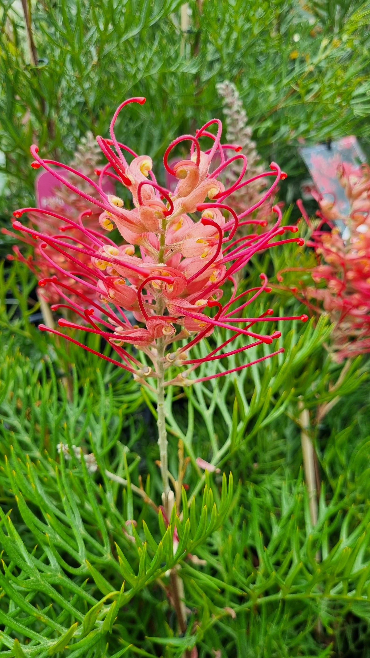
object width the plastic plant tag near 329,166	7.1 centimetres
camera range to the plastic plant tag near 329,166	46.2 centimetres
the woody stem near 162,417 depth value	26.3 centimetres
